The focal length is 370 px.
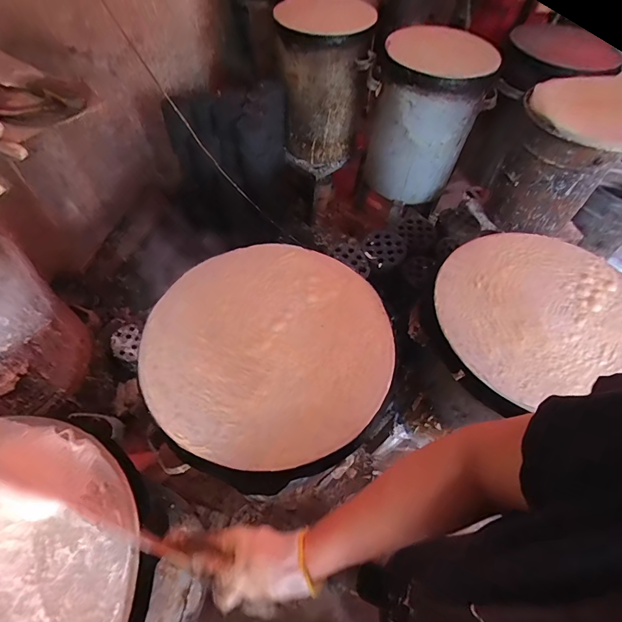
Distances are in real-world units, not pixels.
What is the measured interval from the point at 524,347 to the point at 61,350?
35.42 inches

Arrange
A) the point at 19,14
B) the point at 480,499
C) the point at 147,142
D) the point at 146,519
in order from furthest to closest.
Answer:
the point at 147,142
the point at 19,14
the point at 146,519
the point at 480,499

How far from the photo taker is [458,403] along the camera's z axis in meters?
0.753

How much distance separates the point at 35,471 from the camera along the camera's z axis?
0.441 meters

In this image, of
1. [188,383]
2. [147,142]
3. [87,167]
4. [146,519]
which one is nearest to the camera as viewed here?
[146,519]

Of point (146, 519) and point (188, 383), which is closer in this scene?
point (146, 519)

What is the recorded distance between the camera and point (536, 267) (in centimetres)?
74.4

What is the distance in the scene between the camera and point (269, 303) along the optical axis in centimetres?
61.0

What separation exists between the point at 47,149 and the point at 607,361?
1.706 meters

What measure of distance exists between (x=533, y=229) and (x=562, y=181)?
211 millimetres

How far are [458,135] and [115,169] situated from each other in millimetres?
1501

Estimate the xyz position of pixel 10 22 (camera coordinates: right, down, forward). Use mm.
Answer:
(-874, -840, 1085)

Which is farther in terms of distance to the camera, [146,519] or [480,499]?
[146,519]

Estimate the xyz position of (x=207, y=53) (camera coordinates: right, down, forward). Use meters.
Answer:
(-0.619, -1.545, 2.233)

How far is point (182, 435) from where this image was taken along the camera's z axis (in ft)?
1.625

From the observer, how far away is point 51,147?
1.317 metres

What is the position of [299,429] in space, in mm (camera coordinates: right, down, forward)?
(-15, 160, 502)

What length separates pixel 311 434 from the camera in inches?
19.70

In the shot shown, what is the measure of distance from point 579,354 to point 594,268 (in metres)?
0.233

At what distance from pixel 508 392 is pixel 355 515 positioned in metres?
0.347

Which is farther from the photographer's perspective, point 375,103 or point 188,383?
point 375,103

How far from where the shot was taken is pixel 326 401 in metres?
0.525

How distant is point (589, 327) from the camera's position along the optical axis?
656 millimetres
